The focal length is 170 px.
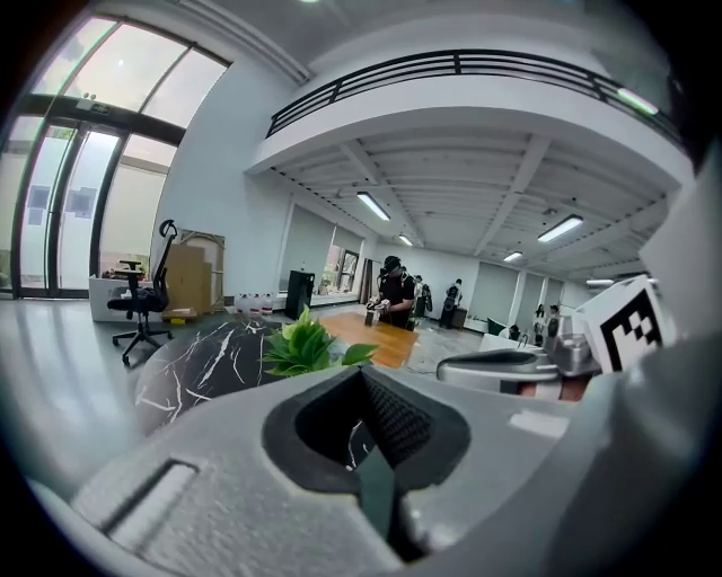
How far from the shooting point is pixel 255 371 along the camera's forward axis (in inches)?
17.84

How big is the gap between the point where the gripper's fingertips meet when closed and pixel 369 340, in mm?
1485

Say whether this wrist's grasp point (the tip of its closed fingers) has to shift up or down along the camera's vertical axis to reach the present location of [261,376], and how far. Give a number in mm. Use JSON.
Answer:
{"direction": "down", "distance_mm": 226}

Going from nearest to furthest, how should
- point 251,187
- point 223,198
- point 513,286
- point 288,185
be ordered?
point 223,198
point 251,187
point 288,185
point 513,286

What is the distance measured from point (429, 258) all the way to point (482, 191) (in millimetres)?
3764

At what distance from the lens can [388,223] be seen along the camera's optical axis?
4.83 metres

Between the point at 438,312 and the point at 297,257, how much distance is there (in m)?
4.80

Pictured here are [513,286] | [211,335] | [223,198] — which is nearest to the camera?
[211,335]

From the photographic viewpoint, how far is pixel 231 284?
8.438 ft

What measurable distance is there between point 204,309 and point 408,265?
5.71m

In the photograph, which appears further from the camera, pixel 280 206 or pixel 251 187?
pixel 280 206

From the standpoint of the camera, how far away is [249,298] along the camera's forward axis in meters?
2.85

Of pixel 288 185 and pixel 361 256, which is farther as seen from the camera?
pixel 361 256

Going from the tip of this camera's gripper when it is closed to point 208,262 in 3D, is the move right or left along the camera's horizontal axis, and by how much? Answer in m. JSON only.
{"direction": "left", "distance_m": 2.359}

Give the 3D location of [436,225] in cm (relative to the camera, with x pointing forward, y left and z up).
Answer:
(402.4, -192.8, 152.8)

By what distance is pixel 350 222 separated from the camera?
5051 mm

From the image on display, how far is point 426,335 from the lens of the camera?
4330 millimetres

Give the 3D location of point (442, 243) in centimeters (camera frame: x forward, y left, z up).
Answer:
(525.3, -272.4, 138.0)

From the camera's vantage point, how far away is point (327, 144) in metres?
1.53

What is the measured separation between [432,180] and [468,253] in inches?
149.82

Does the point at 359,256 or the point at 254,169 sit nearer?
the point at 254,169

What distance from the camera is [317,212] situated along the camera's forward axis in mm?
4015

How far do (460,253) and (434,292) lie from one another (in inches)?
63.34

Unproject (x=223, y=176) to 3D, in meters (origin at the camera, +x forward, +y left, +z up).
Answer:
(2.003, 2.190, 1.752)

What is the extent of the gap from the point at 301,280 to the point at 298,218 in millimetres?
1454

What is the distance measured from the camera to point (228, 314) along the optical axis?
2.32m

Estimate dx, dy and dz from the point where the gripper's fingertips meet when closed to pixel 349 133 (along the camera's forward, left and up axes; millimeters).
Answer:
(1203, 119, 1519)
